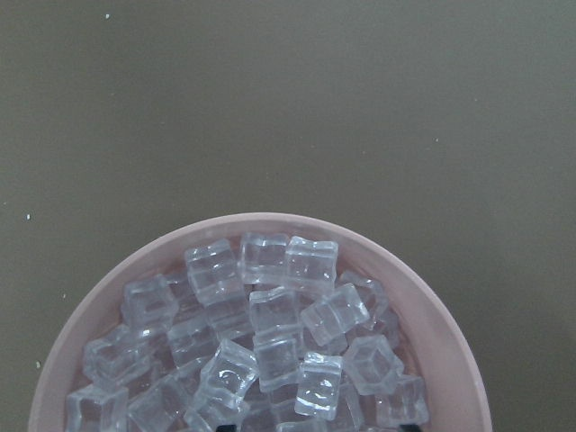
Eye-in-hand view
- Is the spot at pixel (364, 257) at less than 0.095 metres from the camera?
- Nope
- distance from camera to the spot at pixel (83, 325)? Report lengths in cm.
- 18.9 centimetres
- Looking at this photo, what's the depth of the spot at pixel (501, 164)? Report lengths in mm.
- 292 millimetres
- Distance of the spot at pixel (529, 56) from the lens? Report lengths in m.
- 0.302 metres
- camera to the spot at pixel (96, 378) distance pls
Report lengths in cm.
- 20.0 centimetres
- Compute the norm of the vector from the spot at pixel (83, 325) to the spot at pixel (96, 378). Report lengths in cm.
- 3.1 centimetres
